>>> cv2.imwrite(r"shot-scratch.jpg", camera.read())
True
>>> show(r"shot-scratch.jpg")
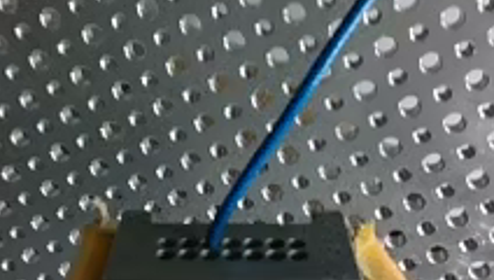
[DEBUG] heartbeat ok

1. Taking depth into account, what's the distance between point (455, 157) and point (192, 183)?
0.118 m.
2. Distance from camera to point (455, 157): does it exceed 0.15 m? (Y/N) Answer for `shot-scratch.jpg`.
Y.
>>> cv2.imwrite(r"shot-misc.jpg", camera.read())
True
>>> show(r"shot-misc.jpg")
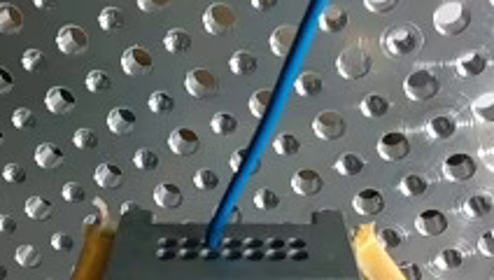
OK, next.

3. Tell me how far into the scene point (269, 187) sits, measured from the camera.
0.219 m.
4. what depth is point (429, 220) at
0.223 m.
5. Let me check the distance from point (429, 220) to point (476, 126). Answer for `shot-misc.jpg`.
0.035 m.
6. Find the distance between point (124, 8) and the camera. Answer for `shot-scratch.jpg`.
0.302 m.
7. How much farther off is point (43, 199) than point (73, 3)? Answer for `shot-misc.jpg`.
0.031 m.
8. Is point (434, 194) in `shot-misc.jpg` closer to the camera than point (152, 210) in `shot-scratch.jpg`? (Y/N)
Y.
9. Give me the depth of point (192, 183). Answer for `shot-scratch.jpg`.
0.326 m.
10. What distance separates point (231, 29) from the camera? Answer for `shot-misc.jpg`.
0.201 m.
